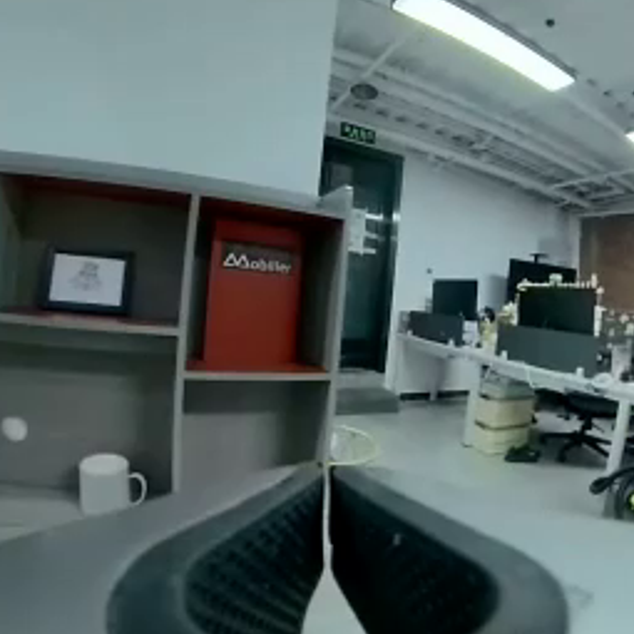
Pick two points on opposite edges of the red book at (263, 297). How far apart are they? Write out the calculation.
Actual span ≈ 17.5 cm
Edge pixels: (206, 294), (300, 300)
Apparent span = √((300 − 206)² + (300 − 294)²) = 94 px
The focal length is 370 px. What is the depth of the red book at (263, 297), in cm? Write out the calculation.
Distance from the camera = focal length × actual span / apparent span = 370 × 17.5 / 94 = 68.9 cm
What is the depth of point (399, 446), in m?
2.717
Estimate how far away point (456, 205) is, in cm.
419.6
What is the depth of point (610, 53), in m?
1.957
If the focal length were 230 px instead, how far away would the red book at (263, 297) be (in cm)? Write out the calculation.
Distance from the camera = focal length × actual span / apparent span = 230 × 17.5 / 94 = 42.8 cm
